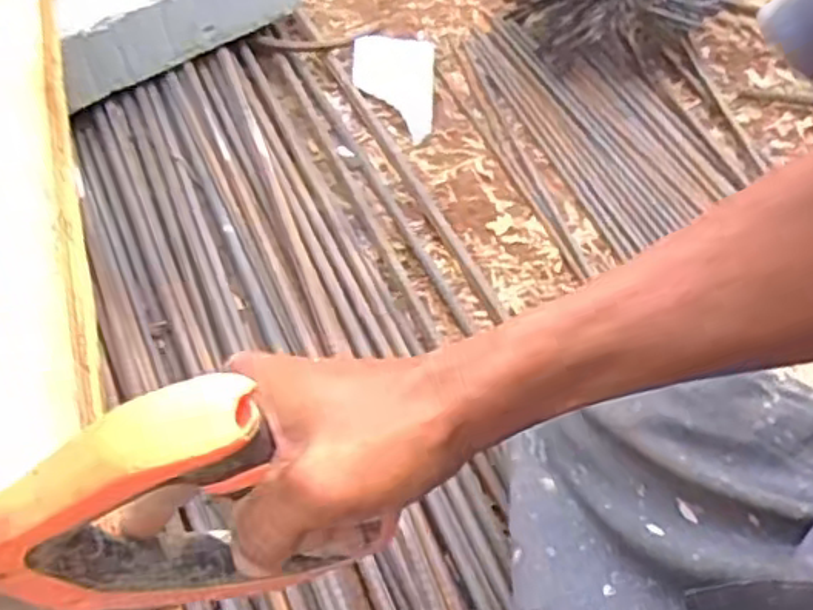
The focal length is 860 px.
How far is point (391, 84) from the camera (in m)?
1.09
